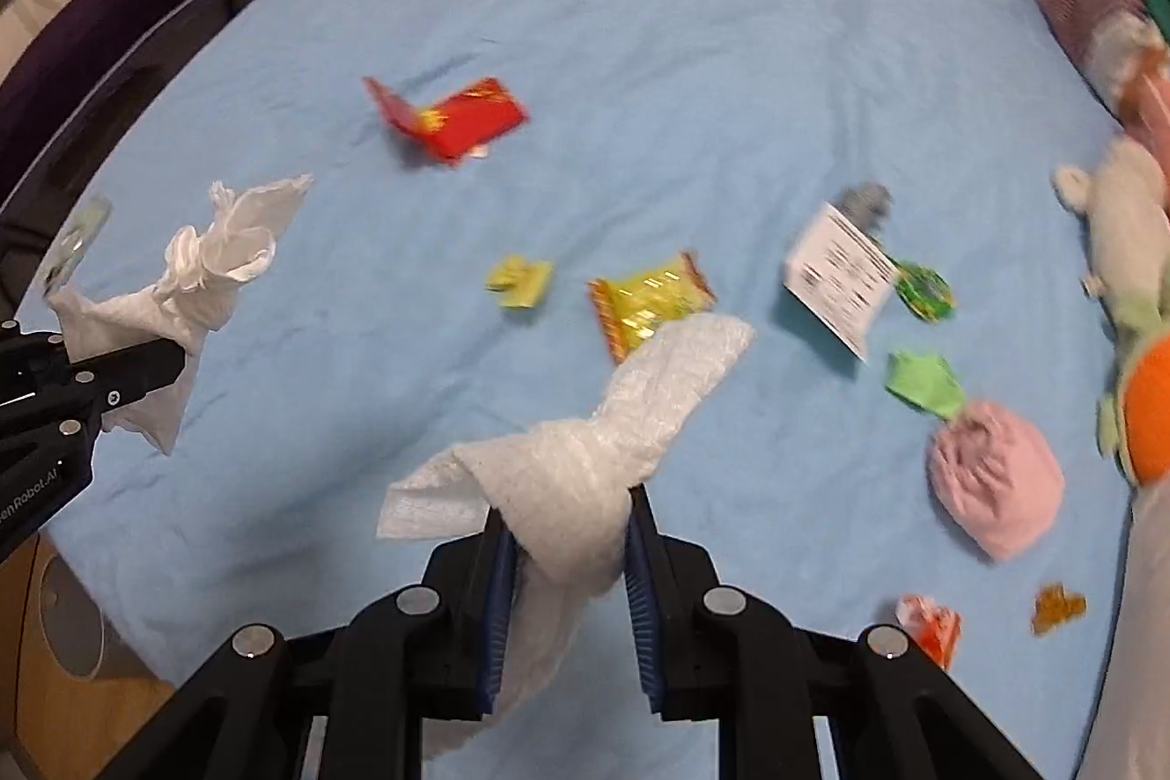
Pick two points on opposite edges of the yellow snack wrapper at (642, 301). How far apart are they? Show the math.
Real size: about 8.1 cm
Endpoints: (601, 324), (700, 272)
Size in the image = sqrt((700 - 601)^2 + (324 - 272)^2) = 112 px
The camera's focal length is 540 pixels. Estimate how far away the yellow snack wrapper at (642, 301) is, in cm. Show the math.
Depth = focal length * real size / size in the image = 540 * 8.1 / 112 = 39.1 cm
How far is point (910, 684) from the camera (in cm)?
4.9
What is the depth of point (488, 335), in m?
0.389
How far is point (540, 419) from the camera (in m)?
0.366
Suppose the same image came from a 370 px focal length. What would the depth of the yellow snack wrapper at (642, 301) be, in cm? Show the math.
Depth = focal length * real size / size in the image = 370 * 8.1 / 112 = 26.8 cm
